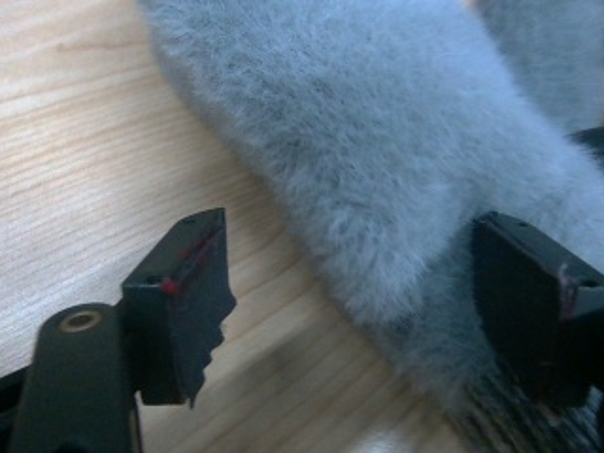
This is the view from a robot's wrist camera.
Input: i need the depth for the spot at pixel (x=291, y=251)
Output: Around 13.2 centimeters.
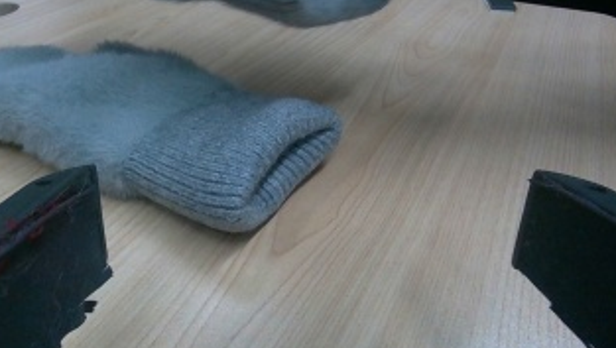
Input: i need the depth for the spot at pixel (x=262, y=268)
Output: Around 16.2 centimeters.
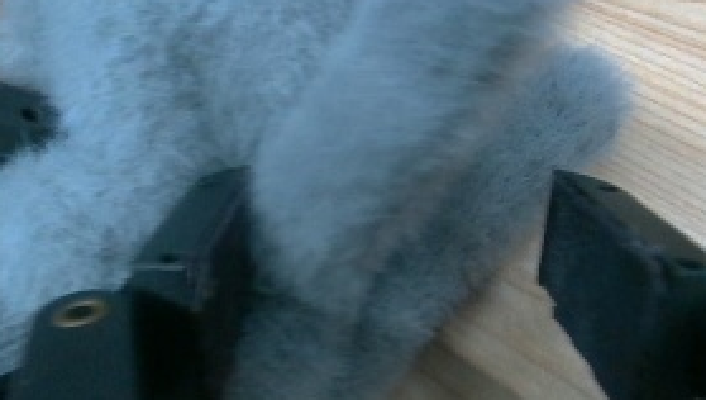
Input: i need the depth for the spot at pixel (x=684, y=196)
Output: Around 12.5 centimeters.
